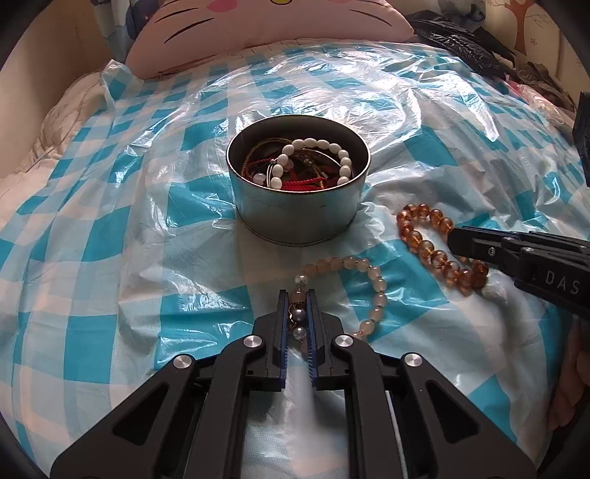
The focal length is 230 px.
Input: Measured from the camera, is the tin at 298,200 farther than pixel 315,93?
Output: no
